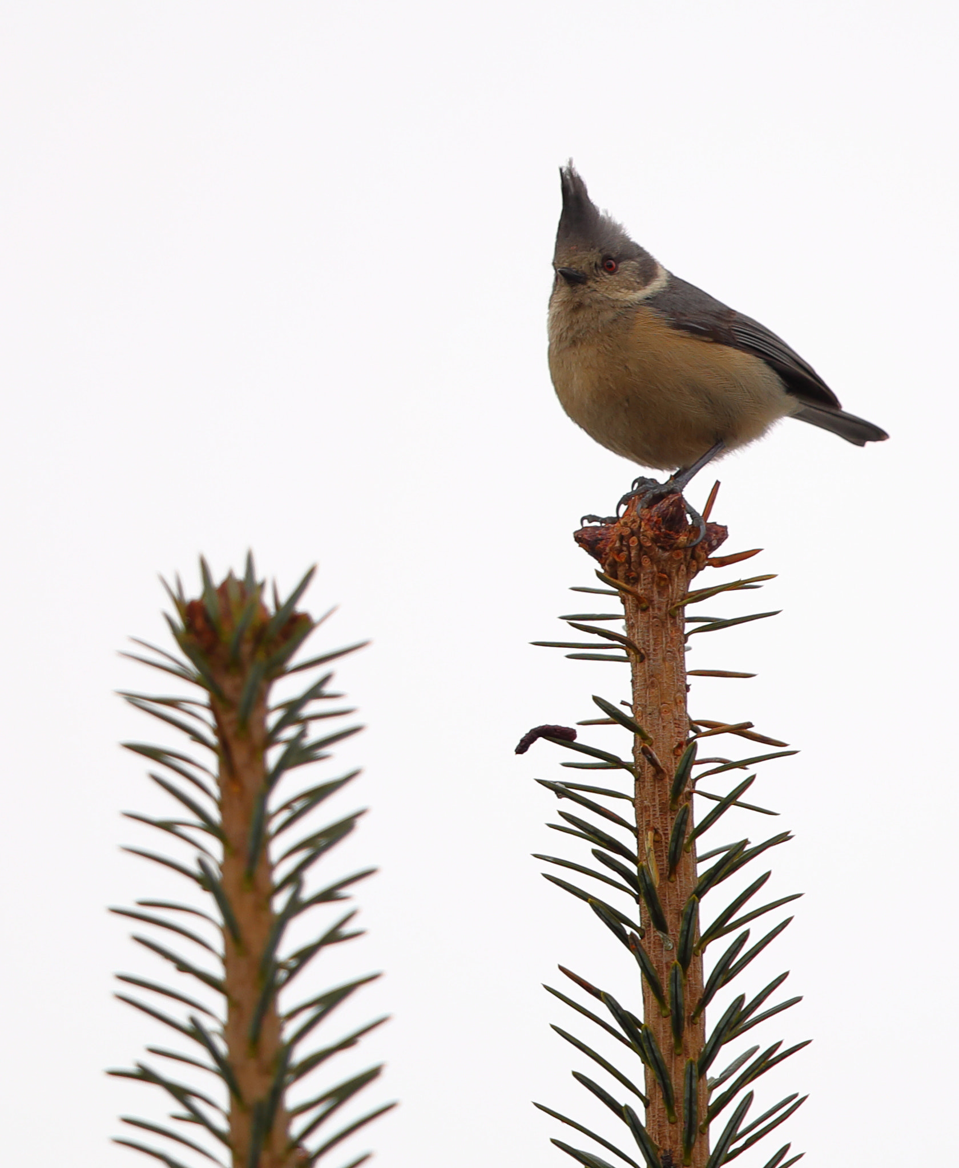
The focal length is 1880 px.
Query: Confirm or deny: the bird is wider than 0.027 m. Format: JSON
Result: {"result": true}
